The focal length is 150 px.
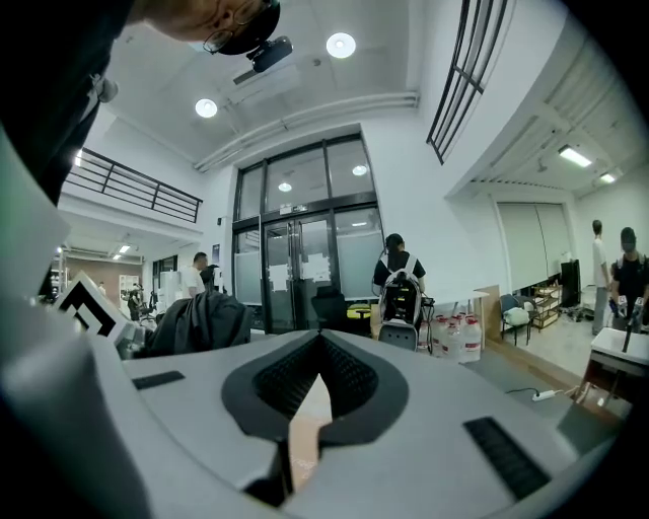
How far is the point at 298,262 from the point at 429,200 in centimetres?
264.4

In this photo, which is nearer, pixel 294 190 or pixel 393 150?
pixel 393 150

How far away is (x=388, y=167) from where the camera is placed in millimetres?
2421

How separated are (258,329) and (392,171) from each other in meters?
4.214

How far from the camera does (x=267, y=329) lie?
2.984 meters

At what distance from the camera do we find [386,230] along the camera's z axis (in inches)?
92.40

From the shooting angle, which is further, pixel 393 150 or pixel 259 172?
pixel 259 172

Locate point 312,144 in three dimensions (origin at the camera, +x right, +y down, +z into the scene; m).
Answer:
(-0.288, -2.770, 3.214)

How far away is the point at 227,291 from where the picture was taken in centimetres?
327.3

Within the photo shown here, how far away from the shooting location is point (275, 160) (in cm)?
353.8

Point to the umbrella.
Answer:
(197, 318)

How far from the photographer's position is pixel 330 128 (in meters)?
2.795

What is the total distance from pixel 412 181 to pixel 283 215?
8.466ft

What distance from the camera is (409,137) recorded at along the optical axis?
2336mm

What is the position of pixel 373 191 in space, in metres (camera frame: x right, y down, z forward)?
(0.922, -1.262, 2.667)

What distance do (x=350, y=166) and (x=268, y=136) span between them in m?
2.203

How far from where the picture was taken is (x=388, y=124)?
2.471m

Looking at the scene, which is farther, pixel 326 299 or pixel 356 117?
pixel 356 117
